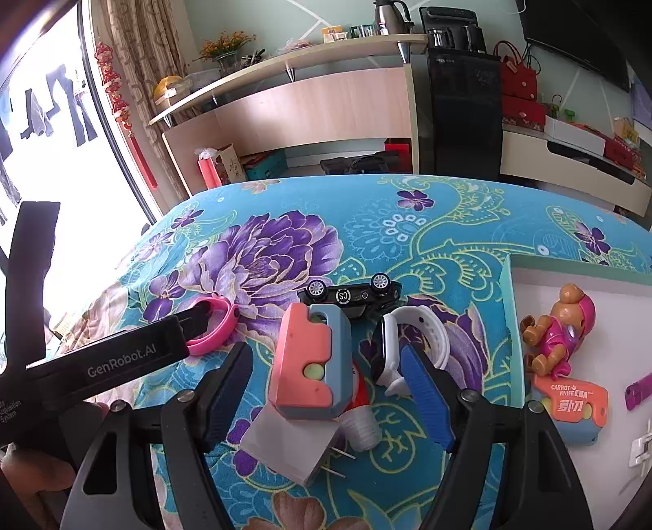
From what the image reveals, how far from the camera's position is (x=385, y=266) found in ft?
0.691

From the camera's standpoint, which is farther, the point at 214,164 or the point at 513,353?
the point at 214,164

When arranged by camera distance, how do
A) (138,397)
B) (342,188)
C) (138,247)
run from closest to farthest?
(138,397), (342,188), (138,247)

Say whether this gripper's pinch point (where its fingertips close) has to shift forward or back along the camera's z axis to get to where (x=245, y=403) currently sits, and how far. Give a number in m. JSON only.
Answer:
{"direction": "forward", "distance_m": 0.019}

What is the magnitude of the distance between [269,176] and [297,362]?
1572 millimetres

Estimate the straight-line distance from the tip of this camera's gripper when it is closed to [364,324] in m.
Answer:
0.057

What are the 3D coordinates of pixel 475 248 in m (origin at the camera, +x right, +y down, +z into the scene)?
(0.140, -0.030, 0.201)

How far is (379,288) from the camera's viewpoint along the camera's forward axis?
0.161 meters

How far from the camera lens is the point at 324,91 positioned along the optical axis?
1032 mm

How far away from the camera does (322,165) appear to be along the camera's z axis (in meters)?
1.194

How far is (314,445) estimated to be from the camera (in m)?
0.105

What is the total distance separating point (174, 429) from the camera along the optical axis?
0.052 metres

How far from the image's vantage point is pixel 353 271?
0.707 ft

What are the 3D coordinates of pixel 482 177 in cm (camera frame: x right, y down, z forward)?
(75.5, -49.0, 94.8)

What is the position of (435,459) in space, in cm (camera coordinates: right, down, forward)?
(6.2, 10.0, 10.3)

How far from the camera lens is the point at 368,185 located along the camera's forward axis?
310 millimetres

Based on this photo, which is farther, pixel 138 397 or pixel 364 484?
pixel 138 397

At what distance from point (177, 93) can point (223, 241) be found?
1.255 meters

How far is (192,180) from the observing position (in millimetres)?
1211

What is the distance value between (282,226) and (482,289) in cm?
22.4

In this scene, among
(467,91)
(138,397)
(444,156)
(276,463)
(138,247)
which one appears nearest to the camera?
(276,463)

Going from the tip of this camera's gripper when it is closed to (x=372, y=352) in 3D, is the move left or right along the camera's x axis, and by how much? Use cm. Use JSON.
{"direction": "right", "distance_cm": 3.1}

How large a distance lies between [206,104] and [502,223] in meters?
1.805

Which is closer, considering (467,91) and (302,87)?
(467,91)

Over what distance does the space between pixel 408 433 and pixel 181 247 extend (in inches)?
13.66

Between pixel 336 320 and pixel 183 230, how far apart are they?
13.01 inches

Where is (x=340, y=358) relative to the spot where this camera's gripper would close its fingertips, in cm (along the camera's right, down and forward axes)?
(0.7, 0.4, -0.4)
